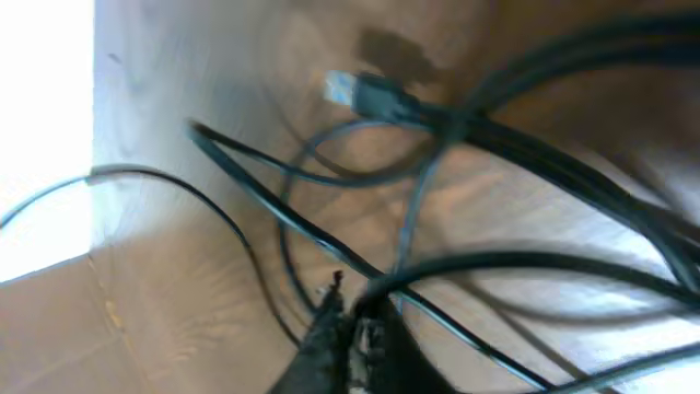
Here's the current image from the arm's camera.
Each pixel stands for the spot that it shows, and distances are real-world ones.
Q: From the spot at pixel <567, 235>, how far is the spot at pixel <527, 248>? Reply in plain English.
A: The distance is about 1.4 centimeters.
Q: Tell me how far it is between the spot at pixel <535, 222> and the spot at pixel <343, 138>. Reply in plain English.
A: It's about 9.2 centimeters.
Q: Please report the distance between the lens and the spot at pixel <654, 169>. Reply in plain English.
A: Around 9.8 centimeters.
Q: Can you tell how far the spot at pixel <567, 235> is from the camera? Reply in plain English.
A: Estimated at 11.8 centimeters.
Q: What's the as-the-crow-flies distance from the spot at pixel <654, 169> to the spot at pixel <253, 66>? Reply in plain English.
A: About 18.9 centimeters, straight-line.
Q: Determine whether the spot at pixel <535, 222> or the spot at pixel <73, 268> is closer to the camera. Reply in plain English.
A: The spot at pixel <535, 222> is nearer the lens.
